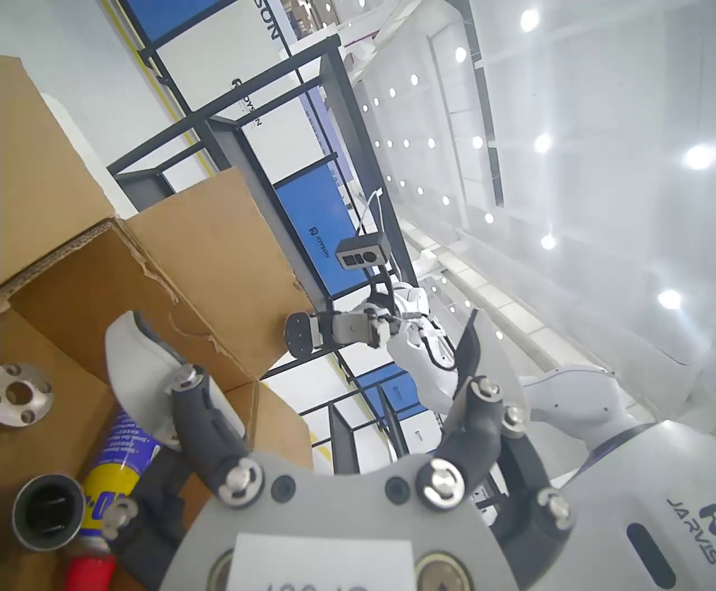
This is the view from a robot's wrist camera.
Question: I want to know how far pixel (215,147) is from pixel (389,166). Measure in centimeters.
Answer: Approximately 650.4 cm.

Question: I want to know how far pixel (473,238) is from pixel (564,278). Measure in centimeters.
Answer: Approximately 183.2 cm.

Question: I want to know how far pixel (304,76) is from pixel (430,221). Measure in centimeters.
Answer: Approximately 457.1 cm.

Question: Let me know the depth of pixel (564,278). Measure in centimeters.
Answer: The depth is 465.1 cm.

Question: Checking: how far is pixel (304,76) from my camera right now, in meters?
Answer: I'd say 2.382 m.

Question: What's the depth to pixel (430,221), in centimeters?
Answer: Estimated at 624.6 cm.

